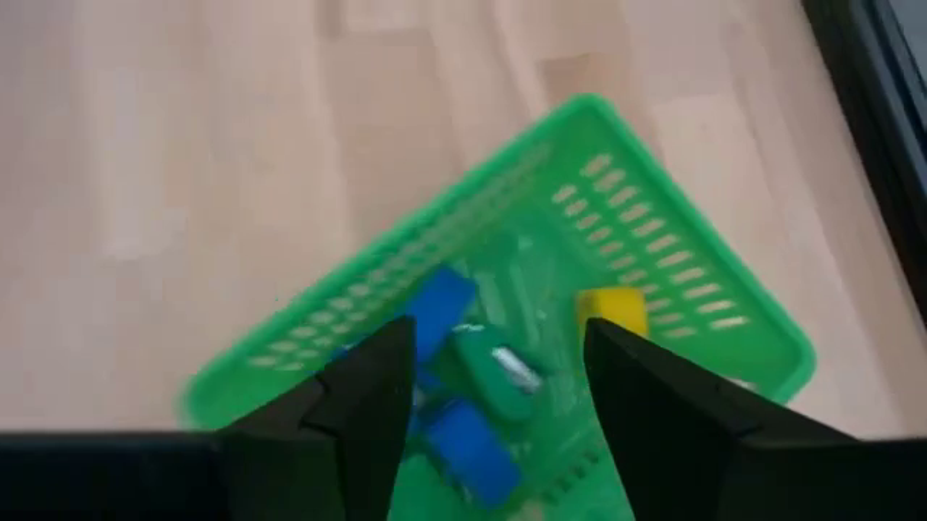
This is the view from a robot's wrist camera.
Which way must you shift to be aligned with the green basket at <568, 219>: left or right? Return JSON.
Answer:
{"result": "right"}
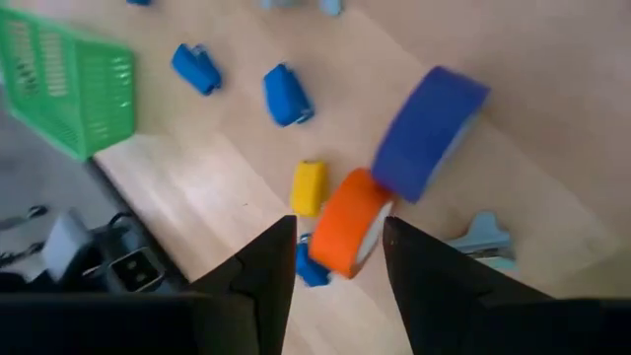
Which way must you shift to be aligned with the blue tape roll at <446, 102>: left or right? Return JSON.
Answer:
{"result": "right"}
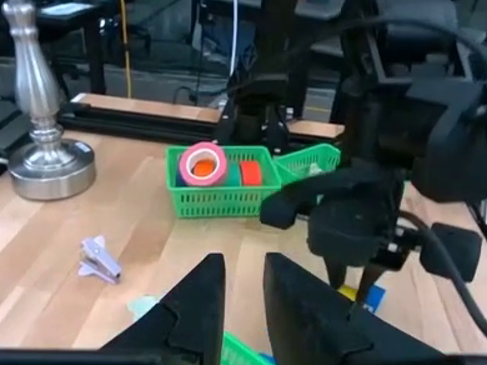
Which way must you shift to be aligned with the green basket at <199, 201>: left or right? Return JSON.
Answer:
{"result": "left"}
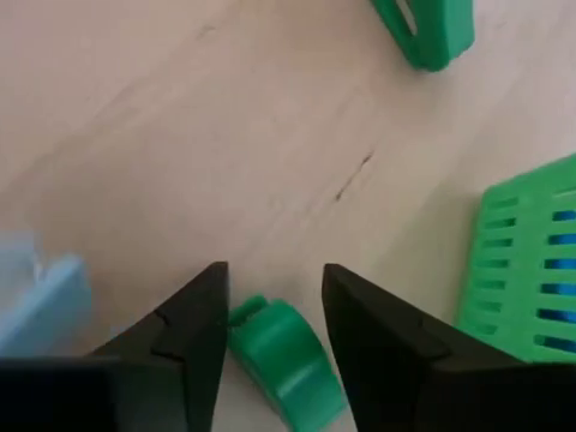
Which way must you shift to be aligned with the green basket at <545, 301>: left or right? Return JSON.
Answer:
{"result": "right"}
